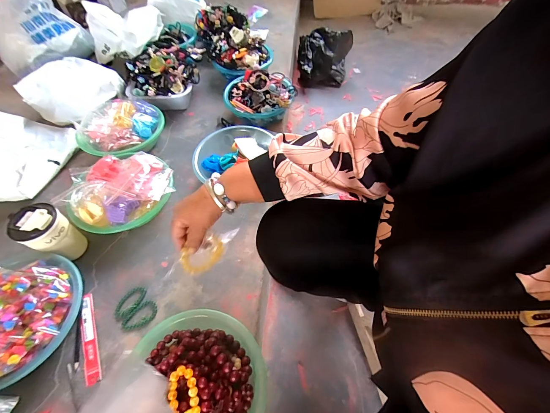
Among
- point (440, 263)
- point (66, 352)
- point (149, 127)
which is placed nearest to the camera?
point (440, 263)

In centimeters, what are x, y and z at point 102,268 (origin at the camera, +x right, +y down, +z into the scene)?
(-39.4, 14.2, 61.0)

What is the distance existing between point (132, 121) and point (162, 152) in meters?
0.118

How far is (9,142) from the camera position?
81.6 cm

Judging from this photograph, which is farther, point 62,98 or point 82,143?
point 62,98

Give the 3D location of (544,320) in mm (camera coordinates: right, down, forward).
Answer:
(152, 64, 150)

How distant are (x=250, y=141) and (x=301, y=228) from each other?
46.6 centimetres

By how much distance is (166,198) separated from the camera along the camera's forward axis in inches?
25.20

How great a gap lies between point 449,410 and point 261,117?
0.784m

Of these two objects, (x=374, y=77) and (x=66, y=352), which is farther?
(x=374, y=77)

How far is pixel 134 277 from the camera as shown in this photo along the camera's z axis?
602mm

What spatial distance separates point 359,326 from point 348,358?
84 mm

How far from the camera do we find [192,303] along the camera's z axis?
57.6 centimetres

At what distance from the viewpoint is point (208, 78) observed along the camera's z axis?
1106 millimetres

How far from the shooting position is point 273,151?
355mm

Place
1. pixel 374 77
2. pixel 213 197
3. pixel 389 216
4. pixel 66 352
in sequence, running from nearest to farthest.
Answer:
pixel 389 216, pixel 213 197, pixel 66 352, pixel 374 77

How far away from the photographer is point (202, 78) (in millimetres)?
1105

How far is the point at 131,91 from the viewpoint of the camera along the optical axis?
0.890 m

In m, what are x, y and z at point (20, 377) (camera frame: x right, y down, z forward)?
(-0.425, 0.284, 0.444)

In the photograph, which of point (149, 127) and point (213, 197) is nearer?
point (213, 197)

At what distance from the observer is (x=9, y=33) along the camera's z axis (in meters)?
0.985

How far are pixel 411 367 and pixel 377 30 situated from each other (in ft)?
7.032

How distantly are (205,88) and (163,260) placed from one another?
72.6 centimetres
